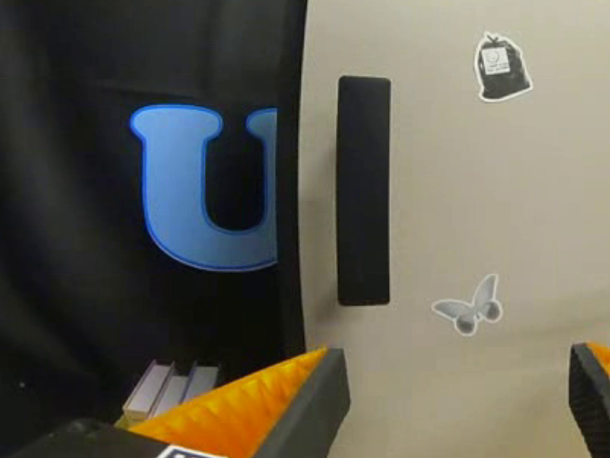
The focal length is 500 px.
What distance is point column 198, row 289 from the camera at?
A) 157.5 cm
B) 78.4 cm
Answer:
B) 78.4 cm
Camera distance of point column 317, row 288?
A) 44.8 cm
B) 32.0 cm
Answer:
B) 32.0 cm
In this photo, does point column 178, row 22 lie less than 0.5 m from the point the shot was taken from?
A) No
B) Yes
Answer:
A) No
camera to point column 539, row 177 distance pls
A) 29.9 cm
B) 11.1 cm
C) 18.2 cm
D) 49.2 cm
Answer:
A) 29.9 cm
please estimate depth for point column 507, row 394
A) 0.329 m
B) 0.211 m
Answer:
A) 0.329 m
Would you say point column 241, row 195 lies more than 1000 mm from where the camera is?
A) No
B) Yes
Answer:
A) No
